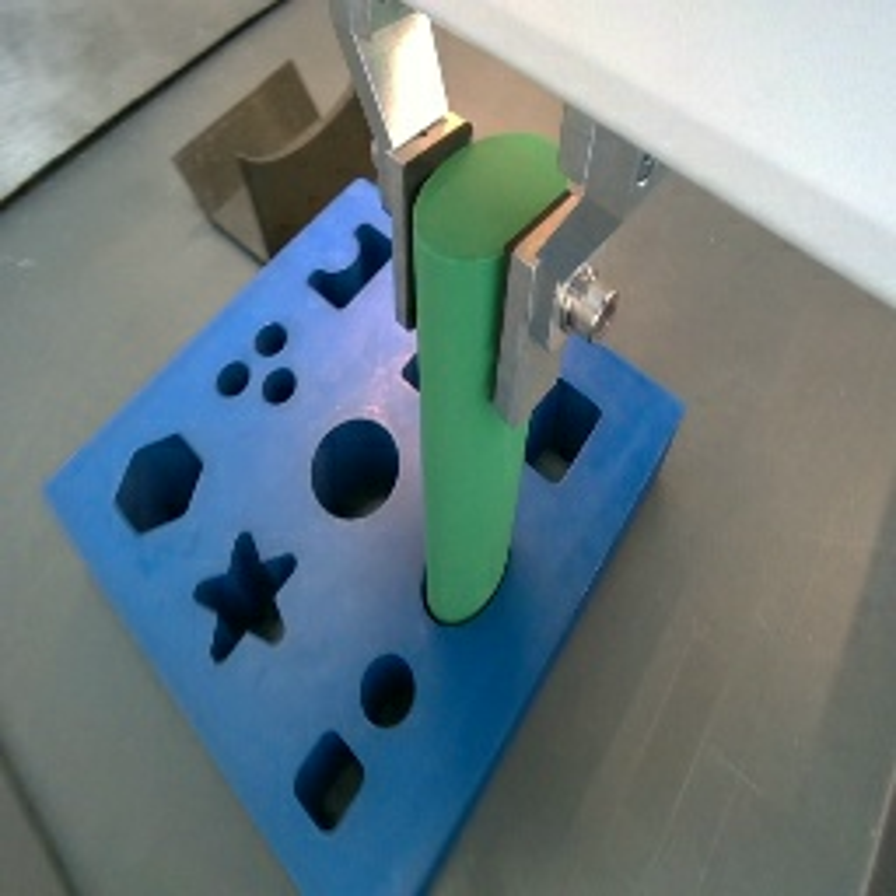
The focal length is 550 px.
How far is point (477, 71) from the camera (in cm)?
49.0
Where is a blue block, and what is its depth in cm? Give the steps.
Position in the image: (253, 519)
Opposite edges: (134, 399), (540, 679)
Size in the image = √((540 − 134)² + (679 − 399)²) = 493 px
True size ≈ 23.2 cm
Depth = focal length × true size / size in the image = 550 × 23.2 / 493 = 25.9 cm
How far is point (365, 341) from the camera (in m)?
0.298
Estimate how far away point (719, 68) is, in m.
0.068
